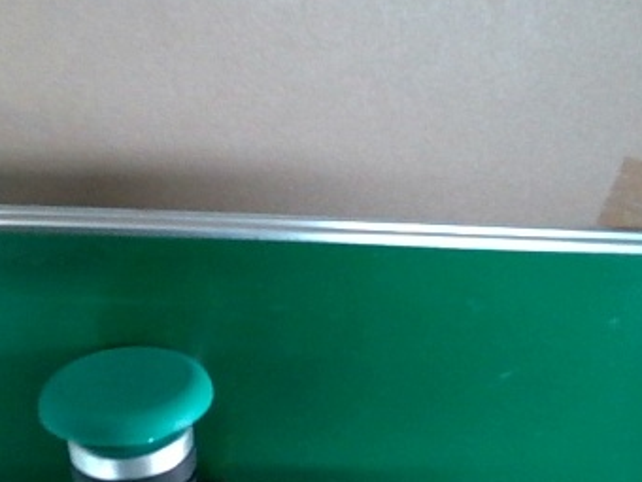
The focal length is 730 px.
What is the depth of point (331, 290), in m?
0.17
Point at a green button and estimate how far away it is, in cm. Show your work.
Position in the image: (121, 401)
Edge pixels: (40, 400), (210, 400)
Apparent span = 210 − 40 = 170 px
Physical span ≈ 3.9 cm
Depth = focal length × physical span ÷ apparent span = 730 × 3.9 ÷ 170 = 16.7 cm
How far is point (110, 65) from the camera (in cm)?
22.5
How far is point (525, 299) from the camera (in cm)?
17.4
